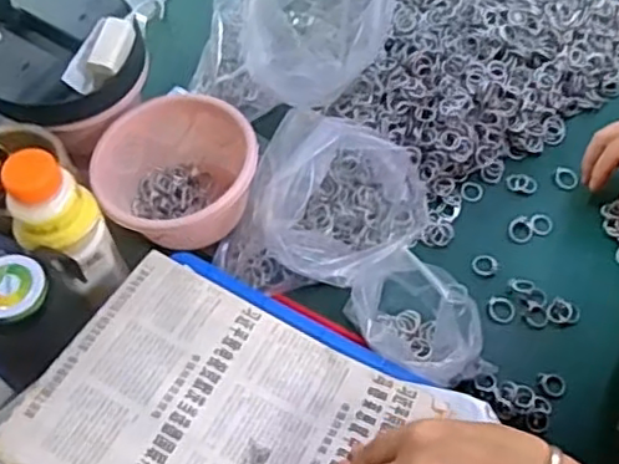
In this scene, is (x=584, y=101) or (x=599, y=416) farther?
(x=584, y=101)

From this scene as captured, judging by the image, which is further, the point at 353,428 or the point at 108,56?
the point at 108,56

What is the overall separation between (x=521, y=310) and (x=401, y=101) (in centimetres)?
23.8

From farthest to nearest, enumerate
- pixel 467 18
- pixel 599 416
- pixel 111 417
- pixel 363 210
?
pixel 467 18 → pixel 363 210 → pixel 599 416 → pixel 111 417

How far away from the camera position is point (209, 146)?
764 millimetres

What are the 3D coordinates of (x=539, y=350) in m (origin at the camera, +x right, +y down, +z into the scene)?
(0.209, 0.107, 0.682)

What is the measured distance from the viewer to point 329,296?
0.708 meters

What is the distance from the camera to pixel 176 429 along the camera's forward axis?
55.1 cm

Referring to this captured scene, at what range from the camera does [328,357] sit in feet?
1.939

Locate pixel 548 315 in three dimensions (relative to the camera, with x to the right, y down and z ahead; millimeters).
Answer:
(221, 77, 695)

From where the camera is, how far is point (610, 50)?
2.758ft

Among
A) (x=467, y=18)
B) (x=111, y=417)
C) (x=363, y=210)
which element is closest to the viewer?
(x=111, y=417)

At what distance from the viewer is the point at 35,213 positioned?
0.571m

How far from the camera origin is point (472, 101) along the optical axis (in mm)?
775

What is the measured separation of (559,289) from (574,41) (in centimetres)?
29.0

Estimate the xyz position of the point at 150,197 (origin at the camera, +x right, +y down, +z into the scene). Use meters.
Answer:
(-0.158, -0.035, 0.754)

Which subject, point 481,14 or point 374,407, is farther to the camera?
point 481,14

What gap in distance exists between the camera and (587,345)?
0.683 m

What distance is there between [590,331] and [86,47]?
21.17 inches

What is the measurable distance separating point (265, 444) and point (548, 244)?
0.353 m

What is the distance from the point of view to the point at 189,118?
0.747 metres

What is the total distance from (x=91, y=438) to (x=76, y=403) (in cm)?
2.8

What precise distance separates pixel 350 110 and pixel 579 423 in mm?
365
